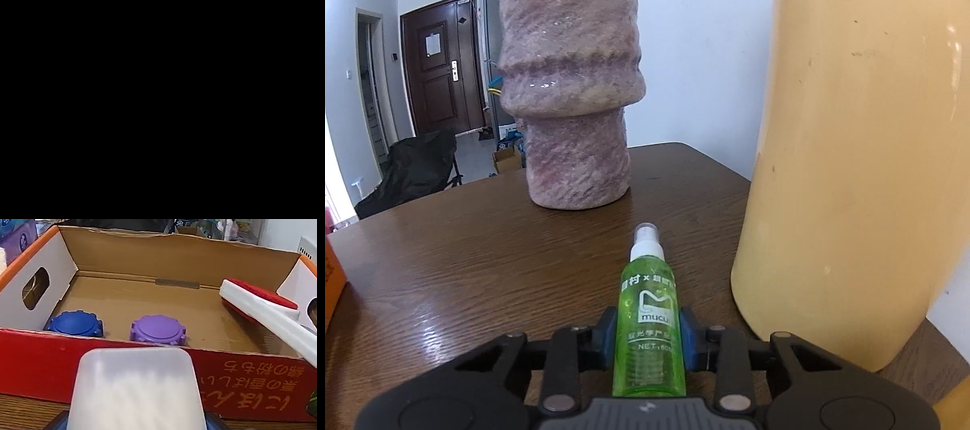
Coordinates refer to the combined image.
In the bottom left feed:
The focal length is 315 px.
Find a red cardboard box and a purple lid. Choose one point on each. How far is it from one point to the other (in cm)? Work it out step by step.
Red cardboard box: pixel (238, 389), depth: about 20.9 cm
Purple lid: pixel (157, 330), depth: about 29.1 cm
Difference in the image plane: about 6.8 cm
Depth difference = 29.1 - 20.9 = 8.2 cm
Straight-line distance = sqrt(difference in the image plane^2 + depth difference^2) = sqrt(6.8^2 + 8.2^2) = 10.7 cm
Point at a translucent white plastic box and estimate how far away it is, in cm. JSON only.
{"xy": [136, 417], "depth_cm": 10.8}
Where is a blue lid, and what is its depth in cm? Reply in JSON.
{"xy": [75, 323], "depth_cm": 29.2}
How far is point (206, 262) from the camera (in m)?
0.389
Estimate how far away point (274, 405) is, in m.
0.218
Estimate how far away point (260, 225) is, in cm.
183.4
